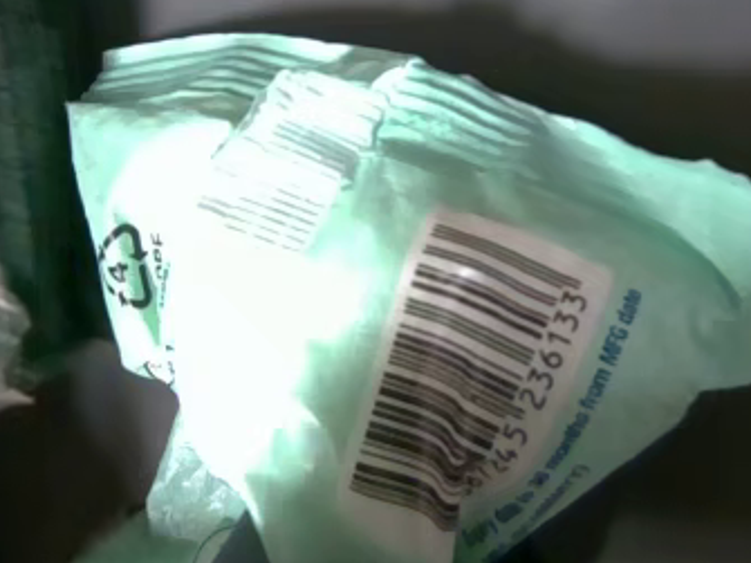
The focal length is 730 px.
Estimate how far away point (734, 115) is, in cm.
8.3
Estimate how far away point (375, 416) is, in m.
0.069
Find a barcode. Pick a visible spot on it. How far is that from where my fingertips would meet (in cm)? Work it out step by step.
Where the fingertips would meet: pixel (352, 517), depth ≈ 9.5 cm
Barcode: pixel (501, 294), depth ≈ 6.9 cm
Ahead = object depth - fingertip depth = 6.9 - 9.5 = -2.6 cm
Right of the fingertips ≈ 1.4 cm
Down from the fingertips ≈ -3.0 cm
Total distance = √(ahead² + right² + down²) = √((-2.6)² + 1.4² + (-3.0)²) = 4.2 cm
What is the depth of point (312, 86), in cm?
8.3
